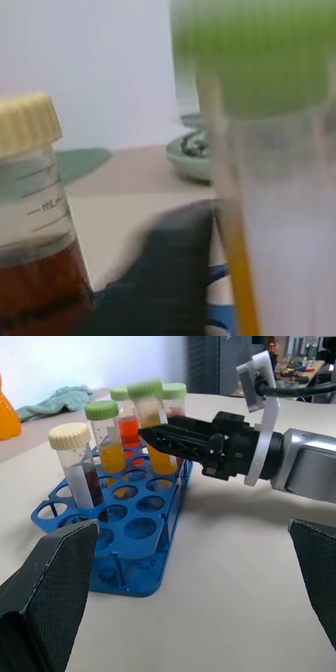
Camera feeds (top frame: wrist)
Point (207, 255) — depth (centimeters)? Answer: 10.8
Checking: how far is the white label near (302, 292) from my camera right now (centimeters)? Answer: 10.3
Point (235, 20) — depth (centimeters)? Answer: 10.1
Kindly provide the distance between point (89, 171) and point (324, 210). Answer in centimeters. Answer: 54.3
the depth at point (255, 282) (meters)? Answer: 0.106
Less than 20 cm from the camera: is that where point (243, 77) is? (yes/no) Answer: Yes.
